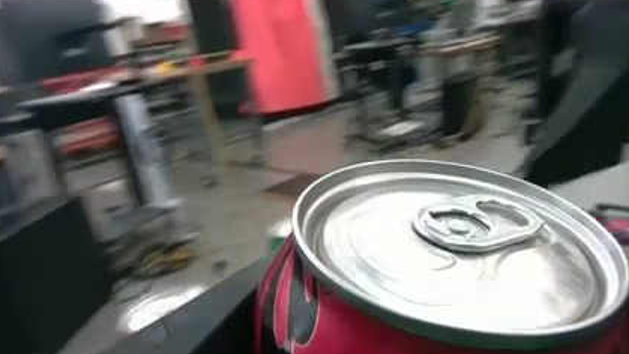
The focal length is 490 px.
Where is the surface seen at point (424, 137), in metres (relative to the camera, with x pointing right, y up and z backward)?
(1.009, 0.365, -4.383)

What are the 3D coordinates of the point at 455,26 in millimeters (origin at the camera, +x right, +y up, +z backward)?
(1465, 1566, -4933)

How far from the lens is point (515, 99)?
500.9 cm

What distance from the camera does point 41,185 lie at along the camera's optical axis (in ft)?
10.44

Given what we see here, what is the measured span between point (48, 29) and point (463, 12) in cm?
375.6

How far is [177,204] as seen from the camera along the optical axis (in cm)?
356.2

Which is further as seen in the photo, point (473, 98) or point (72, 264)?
point (473, 98)

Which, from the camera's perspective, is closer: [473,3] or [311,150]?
[311,150]

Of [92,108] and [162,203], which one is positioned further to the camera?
[162,203]

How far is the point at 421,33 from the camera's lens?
14.355 ft

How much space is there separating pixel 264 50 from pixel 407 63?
1.76m

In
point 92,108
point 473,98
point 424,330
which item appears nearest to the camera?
point 424,330

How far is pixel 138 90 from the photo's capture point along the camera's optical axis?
324.2 cm

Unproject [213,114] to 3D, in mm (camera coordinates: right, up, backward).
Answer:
(-929, 587, -4807)

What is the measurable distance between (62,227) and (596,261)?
8.416 feet

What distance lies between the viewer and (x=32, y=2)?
2828mm

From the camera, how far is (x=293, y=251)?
0.246ft

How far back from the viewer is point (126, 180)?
353.5 cm

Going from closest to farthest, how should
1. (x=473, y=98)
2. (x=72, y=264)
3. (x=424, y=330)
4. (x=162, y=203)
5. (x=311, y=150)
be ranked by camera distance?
(x=424, y=330), (x=72, y=264), (x=162, y=203), (x=473, y=98), (x=311, y=150)

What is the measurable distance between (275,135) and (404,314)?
5.35m

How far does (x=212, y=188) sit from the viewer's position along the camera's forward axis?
4.08m

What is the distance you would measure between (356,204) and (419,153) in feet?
13.42

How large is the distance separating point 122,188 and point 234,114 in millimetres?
1568
